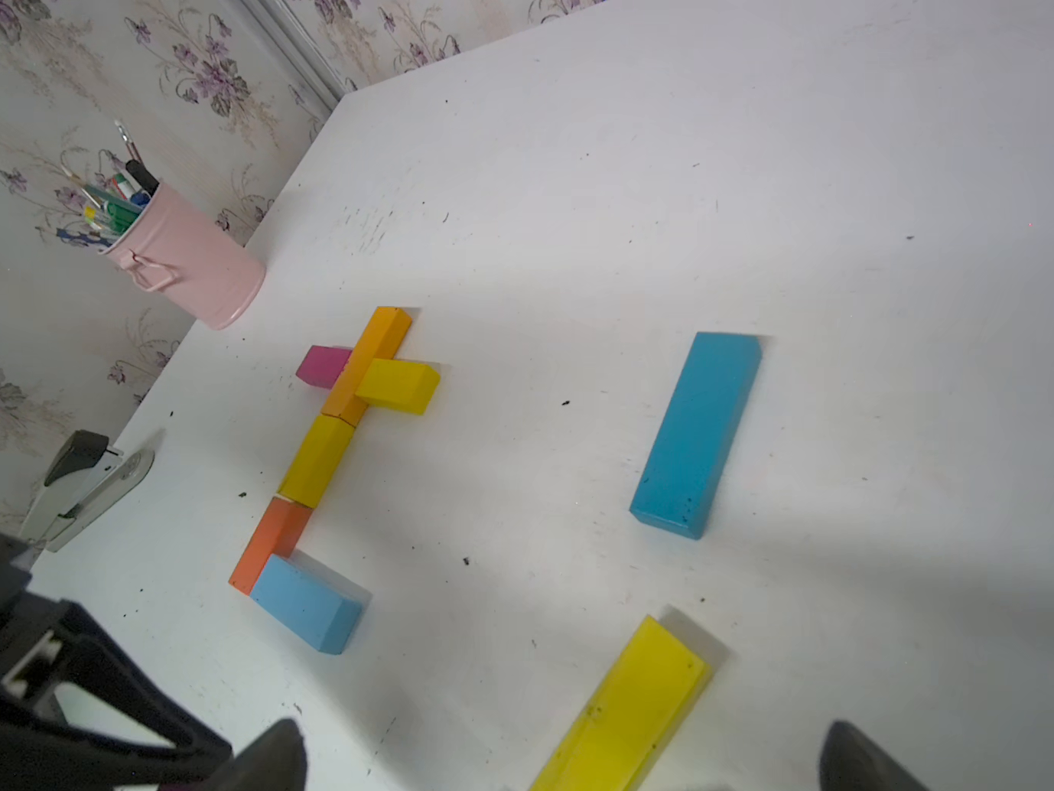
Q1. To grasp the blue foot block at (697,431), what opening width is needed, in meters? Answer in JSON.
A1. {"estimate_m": 0.030}

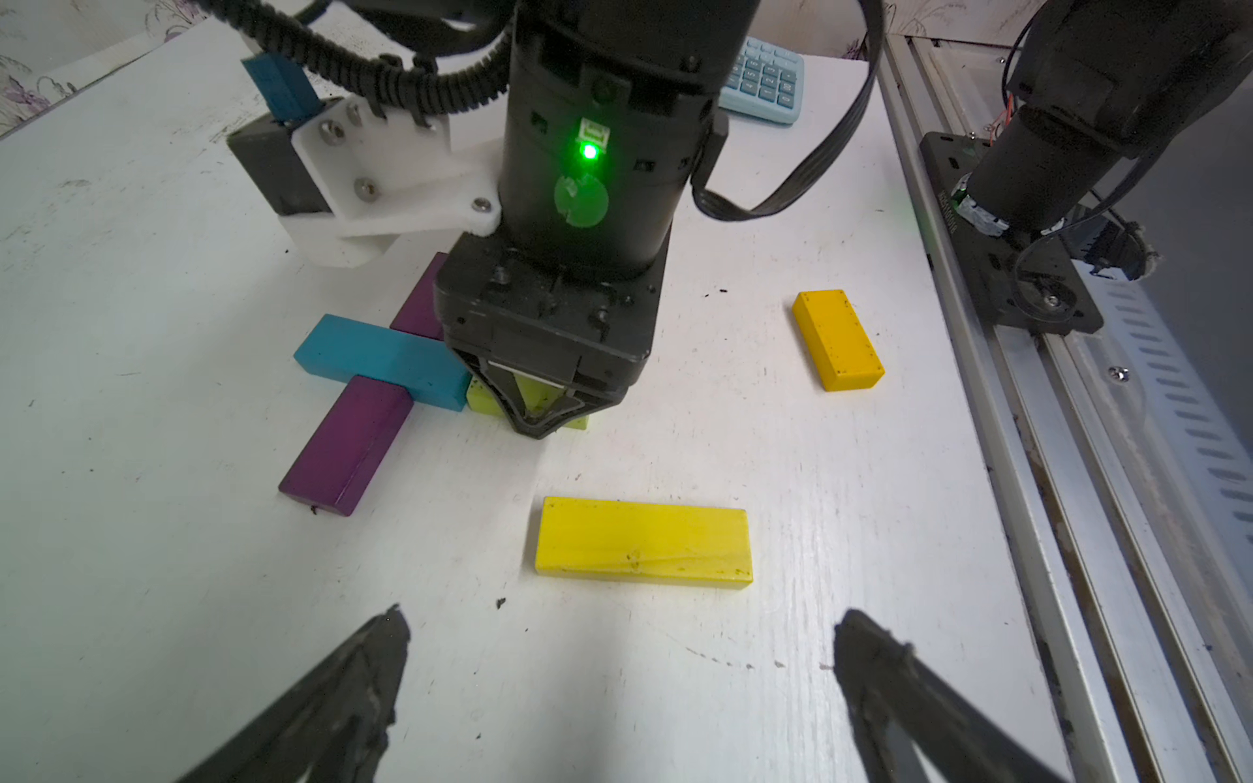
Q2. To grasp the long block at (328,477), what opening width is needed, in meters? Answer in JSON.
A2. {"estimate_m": 0.032}

